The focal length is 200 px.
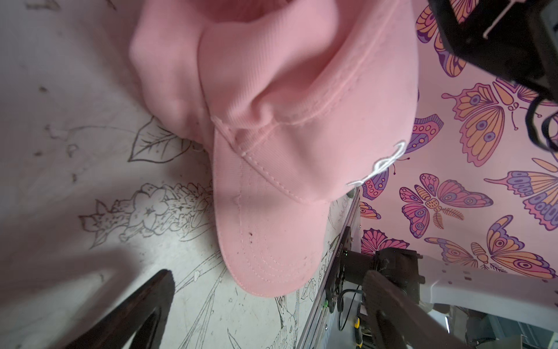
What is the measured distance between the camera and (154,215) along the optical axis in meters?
0.10

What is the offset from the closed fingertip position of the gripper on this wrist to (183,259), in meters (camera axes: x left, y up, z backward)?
(0.053, -0.001, -0.025)

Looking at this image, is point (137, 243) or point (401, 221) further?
point (401, 221)

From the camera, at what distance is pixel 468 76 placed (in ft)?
1.54

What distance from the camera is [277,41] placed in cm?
6.3

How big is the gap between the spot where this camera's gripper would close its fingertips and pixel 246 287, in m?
0.06

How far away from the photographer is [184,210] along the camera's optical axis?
12.0cm

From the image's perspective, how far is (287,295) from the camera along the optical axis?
0.802 ft

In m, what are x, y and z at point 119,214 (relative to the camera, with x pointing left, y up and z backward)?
(0.070, -0.019, -0.091)

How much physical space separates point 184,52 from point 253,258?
0.375ft

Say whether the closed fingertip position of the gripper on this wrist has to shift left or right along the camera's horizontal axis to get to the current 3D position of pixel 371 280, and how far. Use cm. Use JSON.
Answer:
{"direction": "right", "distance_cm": 5.0}

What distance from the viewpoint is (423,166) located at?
1.884 feet

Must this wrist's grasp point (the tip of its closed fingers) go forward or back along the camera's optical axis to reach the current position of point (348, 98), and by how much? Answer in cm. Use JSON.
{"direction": "back", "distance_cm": 2.3}

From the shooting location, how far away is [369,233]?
730 mm

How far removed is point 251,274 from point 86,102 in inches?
4.93

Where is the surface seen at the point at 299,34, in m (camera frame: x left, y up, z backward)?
(-0.010, 0.042, -0.064)

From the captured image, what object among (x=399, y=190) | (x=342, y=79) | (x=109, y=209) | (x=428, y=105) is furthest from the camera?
(x=399, y=190)

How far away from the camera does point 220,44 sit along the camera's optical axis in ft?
0.23

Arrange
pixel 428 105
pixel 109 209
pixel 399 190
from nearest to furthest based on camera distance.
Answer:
1. pixel 109 209
2. pixel 428 105
3. pixel 399 190

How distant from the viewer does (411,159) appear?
0.58 meters

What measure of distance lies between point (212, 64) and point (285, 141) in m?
0.04

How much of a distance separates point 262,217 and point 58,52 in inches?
4.31

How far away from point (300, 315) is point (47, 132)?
1.065 feet

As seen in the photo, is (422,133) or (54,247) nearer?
(54,247)

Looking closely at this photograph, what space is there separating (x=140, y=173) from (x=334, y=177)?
0.10 metres

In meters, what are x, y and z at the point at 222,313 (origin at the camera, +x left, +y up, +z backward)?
(0.036, -0.103, -0.151)
